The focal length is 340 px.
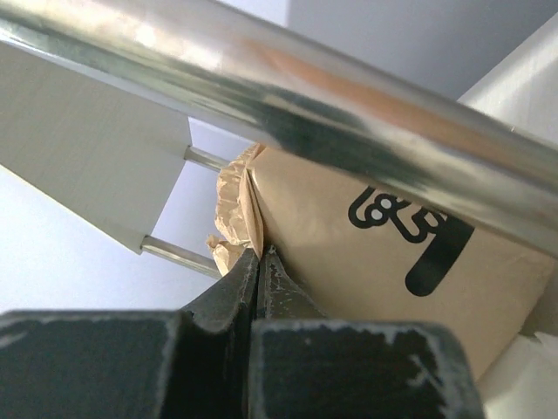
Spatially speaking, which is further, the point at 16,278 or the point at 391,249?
the point at 16,278

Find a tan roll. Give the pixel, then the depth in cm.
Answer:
[375,262], 13.4 cm

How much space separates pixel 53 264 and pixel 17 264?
0.058 metres

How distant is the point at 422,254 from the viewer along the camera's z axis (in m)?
0.136

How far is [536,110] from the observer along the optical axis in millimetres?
193

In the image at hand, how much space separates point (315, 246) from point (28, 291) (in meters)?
0.640

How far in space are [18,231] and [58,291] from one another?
127 millimetres

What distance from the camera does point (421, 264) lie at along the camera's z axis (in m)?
0.135

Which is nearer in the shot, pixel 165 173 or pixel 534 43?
pixel 534 43

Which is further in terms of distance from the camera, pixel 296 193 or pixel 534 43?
pixel 534 43

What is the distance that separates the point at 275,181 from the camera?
13.7 cm

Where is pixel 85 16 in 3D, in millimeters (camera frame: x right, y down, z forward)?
(-43, -43, 75)

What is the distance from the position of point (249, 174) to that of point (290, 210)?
0.86 inches

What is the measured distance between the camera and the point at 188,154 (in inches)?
21.49

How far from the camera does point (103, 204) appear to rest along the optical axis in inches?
13.39

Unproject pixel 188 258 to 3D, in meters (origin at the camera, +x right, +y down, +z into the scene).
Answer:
(-0.131, 0.069, 0.501)

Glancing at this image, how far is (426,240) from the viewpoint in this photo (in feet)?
0.447

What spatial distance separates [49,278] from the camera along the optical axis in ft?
1.938
